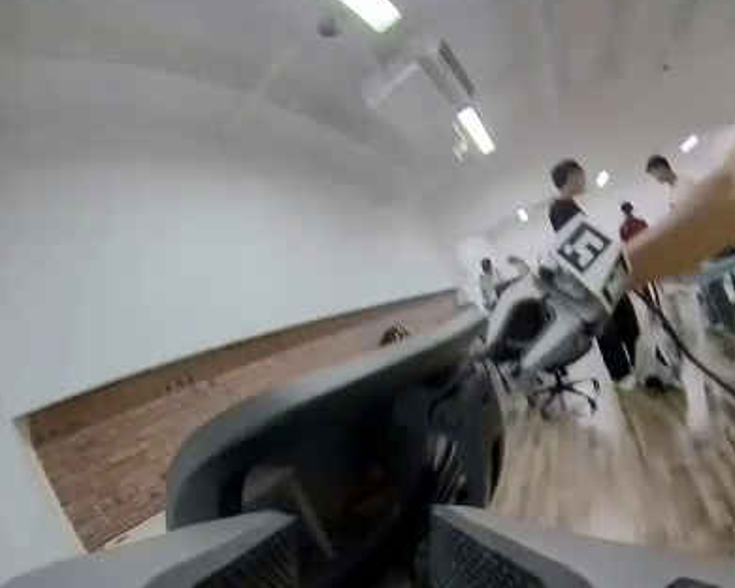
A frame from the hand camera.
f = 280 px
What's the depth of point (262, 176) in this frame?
250 cm

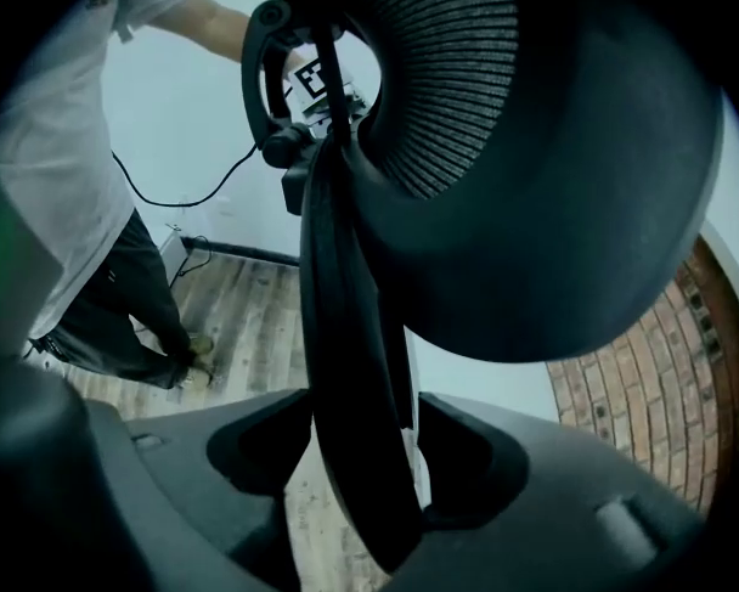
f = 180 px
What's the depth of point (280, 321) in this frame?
102 cm

